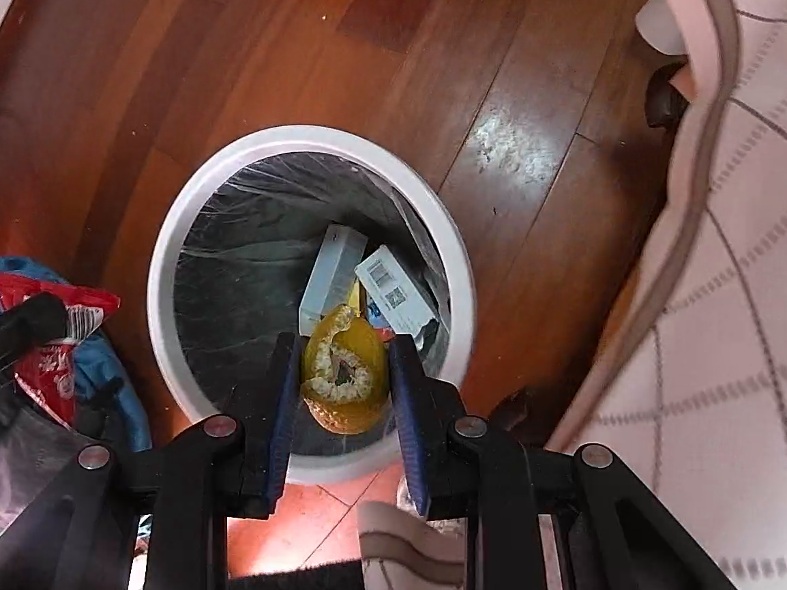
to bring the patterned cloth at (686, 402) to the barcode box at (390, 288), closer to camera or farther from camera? farther
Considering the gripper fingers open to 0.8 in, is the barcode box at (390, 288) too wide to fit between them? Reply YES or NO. YES
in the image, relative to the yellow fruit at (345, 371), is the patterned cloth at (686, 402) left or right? right
